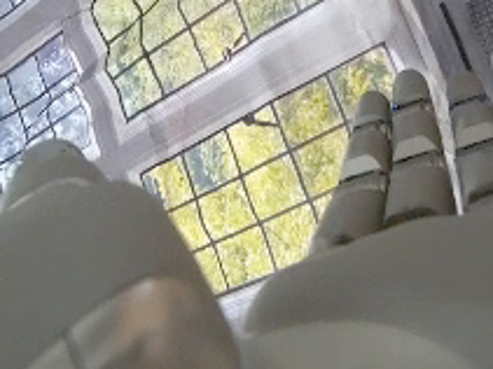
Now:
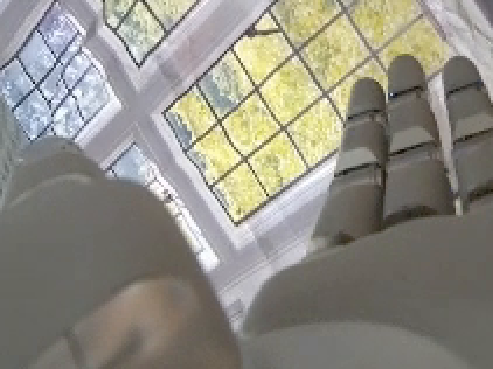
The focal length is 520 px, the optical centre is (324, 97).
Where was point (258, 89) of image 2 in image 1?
[242, 177]
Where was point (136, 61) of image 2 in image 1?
[126, 115]
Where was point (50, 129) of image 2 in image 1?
[28, 150]
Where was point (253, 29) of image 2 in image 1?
[251, 116]
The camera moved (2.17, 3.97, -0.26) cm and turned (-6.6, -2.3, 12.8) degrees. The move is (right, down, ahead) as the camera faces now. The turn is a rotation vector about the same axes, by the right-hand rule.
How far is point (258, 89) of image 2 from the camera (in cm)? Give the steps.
In image 1: (242, 177)
Lens distortion: small, but non-square pixels can throw off triangulation
Depth: about 60.5 cm
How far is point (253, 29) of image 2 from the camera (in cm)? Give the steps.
In image 1: (251, 116)
Lens distortion: small, but non-square pixels can throw off triangulation
Depth: about 59.3 cm
